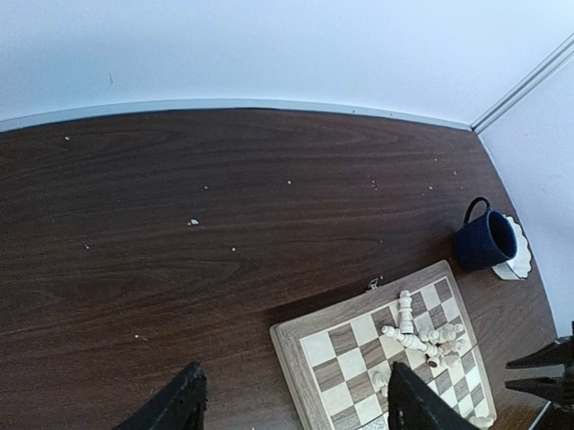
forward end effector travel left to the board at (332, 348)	159 mm
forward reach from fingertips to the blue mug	299 mm
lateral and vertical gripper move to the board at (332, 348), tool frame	37 mm to the right and 160 mm down
